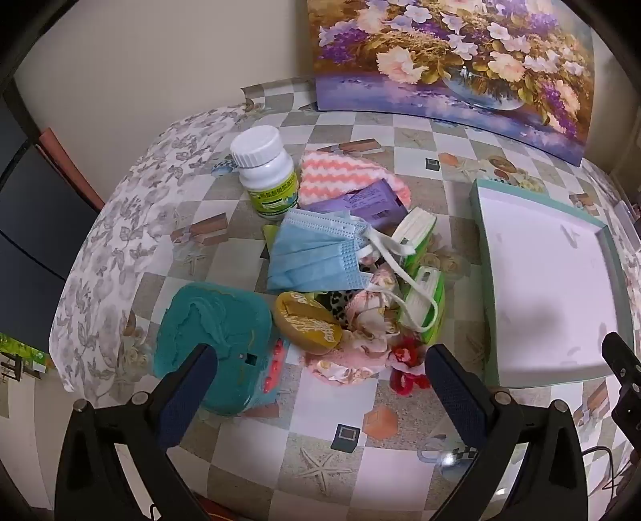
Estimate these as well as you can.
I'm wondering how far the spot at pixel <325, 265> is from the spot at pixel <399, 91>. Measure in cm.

Around 36.6 cm, point to point.

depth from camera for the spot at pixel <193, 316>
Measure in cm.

I'd say 14.2 cm.

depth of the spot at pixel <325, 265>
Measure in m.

I'd estimate 0.175 m.

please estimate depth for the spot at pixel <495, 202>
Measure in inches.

9.6 in, roughly.

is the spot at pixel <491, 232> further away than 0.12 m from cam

yes

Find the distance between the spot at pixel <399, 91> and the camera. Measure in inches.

The spot at pixel <399, 91> sits about 12.6 in away.

